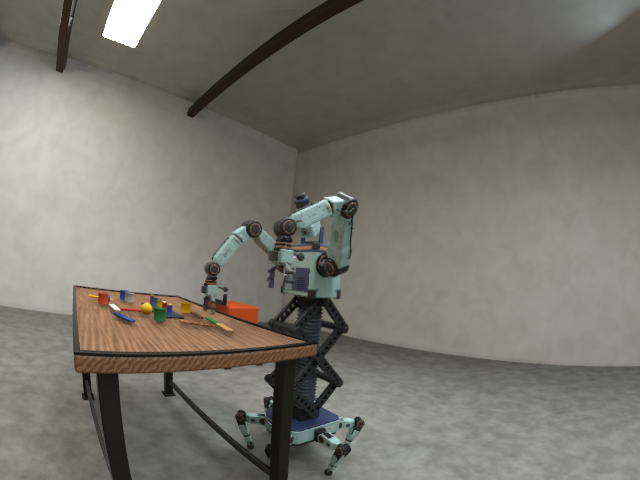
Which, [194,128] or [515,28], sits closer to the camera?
[515,28]

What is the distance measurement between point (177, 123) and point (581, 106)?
7548 millimetres

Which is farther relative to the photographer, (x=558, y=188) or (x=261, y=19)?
(x=558, y=188)

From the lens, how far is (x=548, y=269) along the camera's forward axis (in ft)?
11.451

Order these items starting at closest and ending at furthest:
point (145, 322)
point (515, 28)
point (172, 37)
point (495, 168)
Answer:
point (145, 322)
point (515, 28)
point (172, 37)
point (495, 168)

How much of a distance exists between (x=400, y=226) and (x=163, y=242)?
4.492m

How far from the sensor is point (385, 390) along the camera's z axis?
2.730 m

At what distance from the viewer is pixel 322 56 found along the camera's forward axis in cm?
400.8

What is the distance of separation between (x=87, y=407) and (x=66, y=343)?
1.649 m

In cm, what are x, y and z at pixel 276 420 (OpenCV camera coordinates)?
(-18.3, 75.8, 107.0)

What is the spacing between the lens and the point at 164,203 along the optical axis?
16.516 ft

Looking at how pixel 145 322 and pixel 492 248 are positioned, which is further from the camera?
pixel 492 248

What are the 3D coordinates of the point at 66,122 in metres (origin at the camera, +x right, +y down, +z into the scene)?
(-4.420, -2.049, 3.498)

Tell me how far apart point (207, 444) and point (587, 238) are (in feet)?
16.788

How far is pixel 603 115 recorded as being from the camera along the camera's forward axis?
2909mm

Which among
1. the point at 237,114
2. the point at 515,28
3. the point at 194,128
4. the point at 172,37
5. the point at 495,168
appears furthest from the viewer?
the point at 237,114

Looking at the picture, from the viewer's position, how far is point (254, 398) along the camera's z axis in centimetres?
228.4

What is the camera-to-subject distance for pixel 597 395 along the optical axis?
69.56 inches

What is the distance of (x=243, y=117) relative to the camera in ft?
19.881

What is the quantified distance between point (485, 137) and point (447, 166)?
91.0 centimetres

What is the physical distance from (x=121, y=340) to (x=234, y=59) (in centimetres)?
477.8

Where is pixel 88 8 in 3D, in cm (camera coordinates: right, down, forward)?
(-340.0, -340.0, 238.2)

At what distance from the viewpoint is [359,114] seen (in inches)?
222.60
